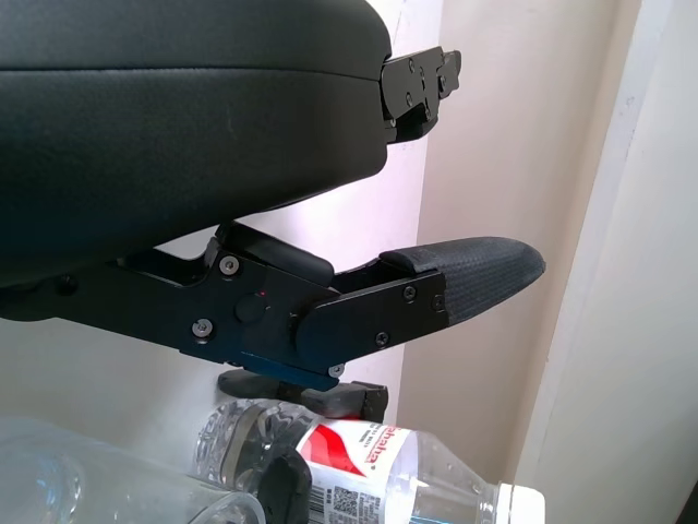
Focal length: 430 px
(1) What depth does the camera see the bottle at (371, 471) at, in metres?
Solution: 0.182
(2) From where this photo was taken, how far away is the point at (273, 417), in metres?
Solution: 0.206
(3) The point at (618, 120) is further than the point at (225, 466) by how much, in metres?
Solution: 0.246
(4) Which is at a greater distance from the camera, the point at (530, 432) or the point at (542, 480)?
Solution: point at (542, 480)
